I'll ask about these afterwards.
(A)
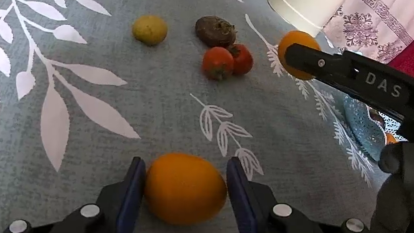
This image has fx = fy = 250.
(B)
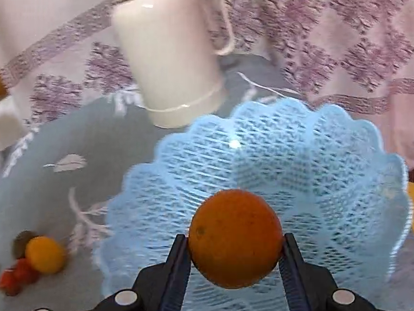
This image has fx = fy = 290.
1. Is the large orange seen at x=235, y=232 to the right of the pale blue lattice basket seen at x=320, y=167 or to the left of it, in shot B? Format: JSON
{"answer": "left"}
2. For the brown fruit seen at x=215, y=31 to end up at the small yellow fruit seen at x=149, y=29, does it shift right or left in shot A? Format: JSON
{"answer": "left"}
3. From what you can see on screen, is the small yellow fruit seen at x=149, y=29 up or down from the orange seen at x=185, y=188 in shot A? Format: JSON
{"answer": "up"}
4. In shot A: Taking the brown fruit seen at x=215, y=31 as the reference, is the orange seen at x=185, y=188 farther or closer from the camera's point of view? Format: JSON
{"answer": "closer"}
